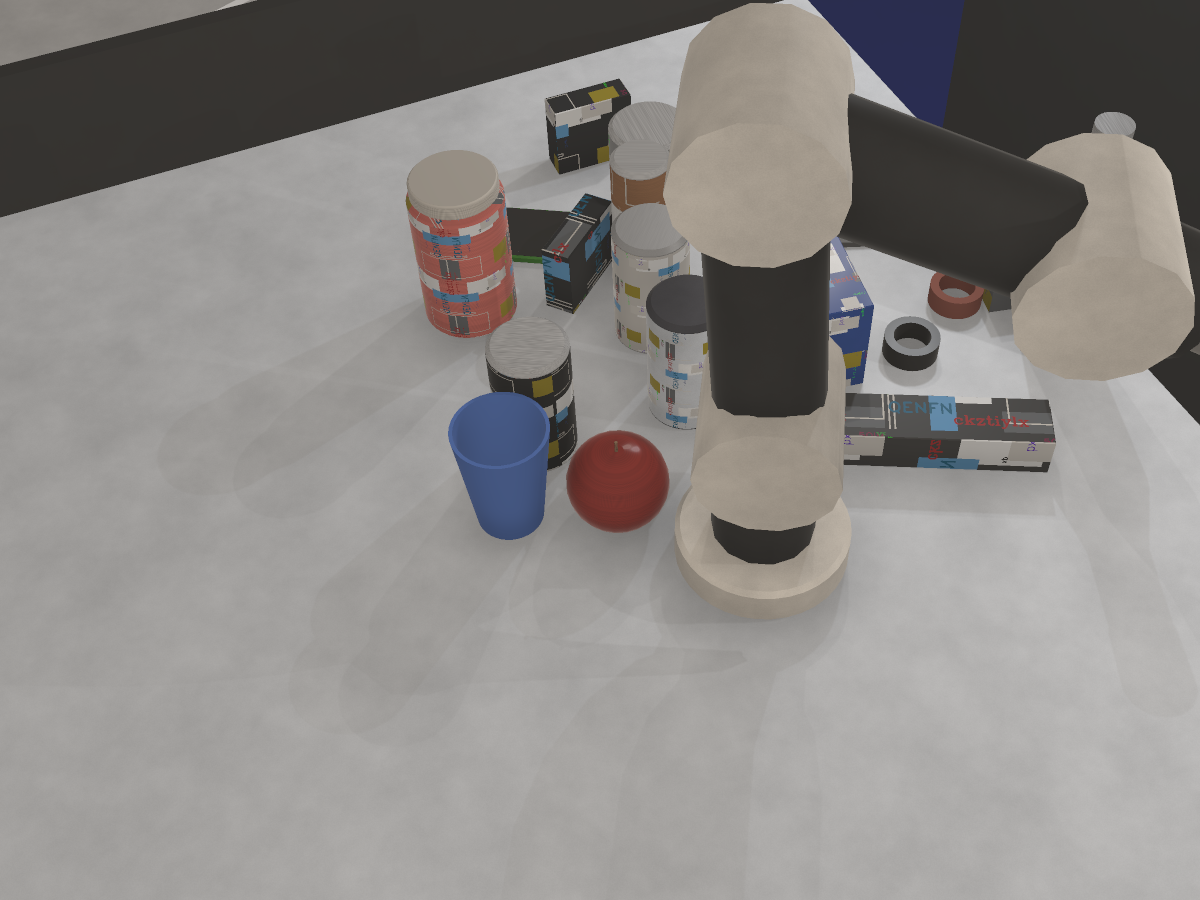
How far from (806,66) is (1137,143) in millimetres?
231

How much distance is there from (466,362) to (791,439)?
0.417 meters

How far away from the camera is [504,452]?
114.9cm

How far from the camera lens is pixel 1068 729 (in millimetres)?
1019

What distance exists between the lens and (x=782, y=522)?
3.310 feet

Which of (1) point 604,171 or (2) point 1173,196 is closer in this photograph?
(2) point 1173,196

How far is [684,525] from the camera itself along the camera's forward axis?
1104 mm

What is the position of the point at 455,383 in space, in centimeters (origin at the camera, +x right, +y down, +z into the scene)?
(-12.6, -5.8, 125.7)

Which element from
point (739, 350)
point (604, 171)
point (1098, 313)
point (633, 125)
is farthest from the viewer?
point (604, 171)

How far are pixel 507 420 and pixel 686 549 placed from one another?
0.565 ft

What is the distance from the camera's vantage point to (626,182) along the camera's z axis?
1229mm

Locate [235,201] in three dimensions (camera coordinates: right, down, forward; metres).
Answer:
(-0.360, -0.245, 1.427)

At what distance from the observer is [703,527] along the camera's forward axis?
1.102m

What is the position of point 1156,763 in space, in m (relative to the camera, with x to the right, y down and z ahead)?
(0.385, 0.217, 0.999)

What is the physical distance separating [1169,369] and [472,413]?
0.871 meters

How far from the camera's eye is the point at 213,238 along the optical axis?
1.393 meters

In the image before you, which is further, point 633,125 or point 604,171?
point 604,171

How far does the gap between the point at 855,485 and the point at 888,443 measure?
4.3cm

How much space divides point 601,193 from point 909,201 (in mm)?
635

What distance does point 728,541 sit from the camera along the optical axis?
1.074 metres

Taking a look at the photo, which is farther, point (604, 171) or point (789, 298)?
point (604, 171)

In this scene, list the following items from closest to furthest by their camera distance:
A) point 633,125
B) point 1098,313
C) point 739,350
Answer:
1. point 1098,313
2. point 739,350
3. point 633,125

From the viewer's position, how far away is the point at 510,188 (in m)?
1.423
